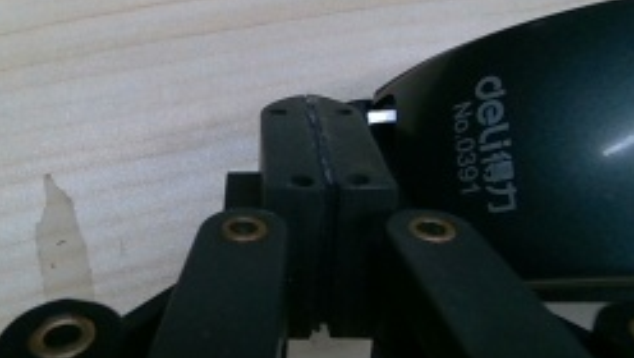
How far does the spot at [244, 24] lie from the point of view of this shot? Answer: ~0.139 m
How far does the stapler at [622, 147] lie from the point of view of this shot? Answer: ~0.081 m
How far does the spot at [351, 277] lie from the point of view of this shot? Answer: ~0.085 m
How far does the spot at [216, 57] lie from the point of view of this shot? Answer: ~0.135 m
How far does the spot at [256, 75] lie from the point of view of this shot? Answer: ~0.135 m
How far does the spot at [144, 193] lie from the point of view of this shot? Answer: ~0.121 m
